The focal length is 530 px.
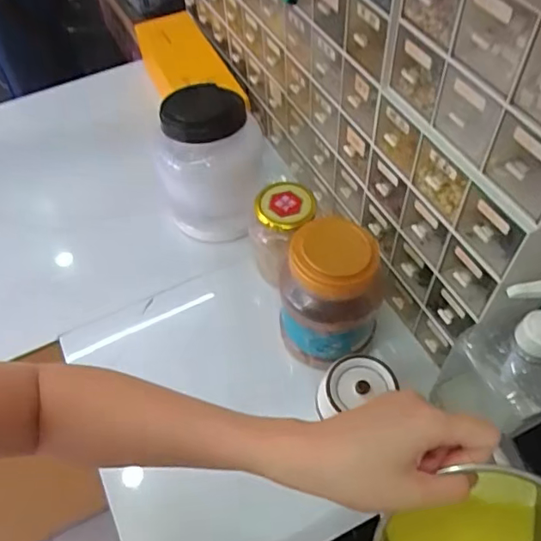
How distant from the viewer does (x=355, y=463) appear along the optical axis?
0.316m

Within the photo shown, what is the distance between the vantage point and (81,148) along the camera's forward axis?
1.073m

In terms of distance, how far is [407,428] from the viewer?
315 millimetres

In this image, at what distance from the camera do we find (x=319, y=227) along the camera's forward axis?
611 mm

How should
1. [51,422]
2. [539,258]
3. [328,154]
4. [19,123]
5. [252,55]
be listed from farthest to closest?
[19,123] > [252,55] > [328,154] > [539,258] > [51,422]

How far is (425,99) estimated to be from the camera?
542 millimetres

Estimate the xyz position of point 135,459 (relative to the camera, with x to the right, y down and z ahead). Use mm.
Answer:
(-99, 138, 385)

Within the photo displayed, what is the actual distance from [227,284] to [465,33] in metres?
0.483

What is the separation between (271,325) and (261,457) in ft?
1.672

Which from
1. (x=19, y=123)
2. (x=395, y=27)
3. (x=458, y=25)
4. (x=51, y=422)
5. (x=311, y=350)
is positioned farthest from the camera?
(x=19, y=123)

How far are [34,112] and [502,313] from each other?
1062 mm

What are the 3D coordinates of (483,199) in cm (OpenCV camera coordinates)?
(20.4, -6.8, 50.6)

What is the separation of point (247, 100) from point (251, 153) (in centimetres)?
32.0

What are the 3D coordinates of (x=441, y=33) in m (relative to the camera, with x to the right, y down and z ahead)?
(0.157, -0.216, 0.482)

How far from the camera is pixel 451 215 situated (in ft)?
1.853

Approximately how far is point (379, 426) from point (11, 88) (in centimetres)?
135.7

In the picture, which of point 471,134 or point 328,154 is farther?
point 328,154

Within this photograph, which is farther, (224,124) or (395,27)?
(224,124)

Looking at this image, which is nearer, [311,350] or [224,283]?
[311,350]

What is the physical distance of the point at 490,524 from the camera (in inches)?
15.75

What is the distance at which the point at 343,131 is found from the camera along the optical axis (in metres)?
0.718

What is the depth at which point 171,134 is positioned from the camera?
735 mm

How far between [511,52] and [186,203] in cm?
52.3
